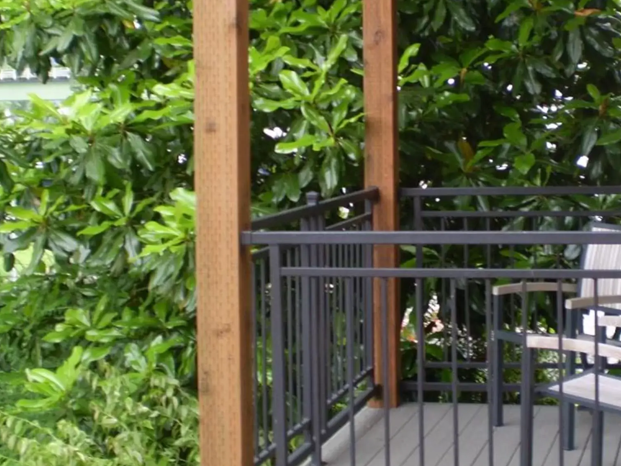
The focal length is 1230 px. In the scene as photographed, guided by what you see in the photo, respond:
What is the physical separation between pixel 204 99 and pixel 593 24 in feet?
11.0

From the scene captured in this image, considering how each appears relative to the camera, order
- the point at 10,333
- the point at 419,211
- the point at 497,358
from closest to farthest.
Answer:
the point at 497,358 → the point at 419,211 → the point at 10,333

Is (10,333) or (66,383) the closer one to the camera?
(66,383)

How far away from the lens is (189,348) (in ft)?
20.6

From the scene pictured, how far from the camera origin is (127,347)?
6313 millimetres

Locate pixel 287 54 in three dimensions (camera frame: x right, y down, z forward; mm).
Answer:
(-113, -890, 6153)

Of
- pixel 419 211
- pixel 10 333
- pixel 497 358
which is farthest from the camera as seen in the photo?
pixel 10 333

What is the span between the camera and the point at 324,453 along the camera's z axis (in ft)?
16.5

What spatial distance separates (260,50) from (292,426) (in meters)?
2.25

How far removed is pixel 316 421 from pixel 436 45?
3226 millimetres

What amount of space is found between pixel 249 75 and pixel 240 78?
80cm

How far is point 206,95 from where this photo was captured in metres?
3.87

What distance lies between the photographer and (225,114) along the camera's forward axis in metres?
3.87

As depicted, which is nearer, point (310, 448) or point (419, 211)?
point (310, 448)

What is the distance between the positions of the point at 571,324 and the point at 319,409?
192 cm

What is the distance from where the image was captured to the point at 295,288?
5.14 m

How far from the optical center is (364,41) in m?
5.48

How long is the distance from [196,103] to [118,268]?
8.55 feet

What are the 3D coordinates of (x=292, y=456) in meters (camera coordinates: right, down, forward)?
(-0.06, 0.80, 4.43)

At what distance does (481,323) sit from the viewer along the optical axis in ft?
22.1

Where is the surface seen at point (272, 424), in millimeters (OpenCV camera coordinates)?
(-170, 867, 5626)

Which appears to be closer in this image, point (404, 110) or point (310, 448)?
point (310, 448)

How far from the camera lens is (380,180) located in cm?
561
